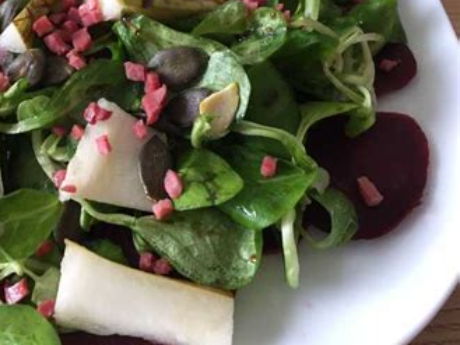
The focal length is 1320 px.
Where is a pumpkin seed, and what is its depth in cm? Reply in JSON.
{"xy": [154, 168], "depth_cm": 29.8}
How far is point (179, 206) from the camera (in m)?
0.30
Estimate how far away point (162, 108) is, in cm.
30.5
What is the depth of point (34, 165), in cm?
31.2
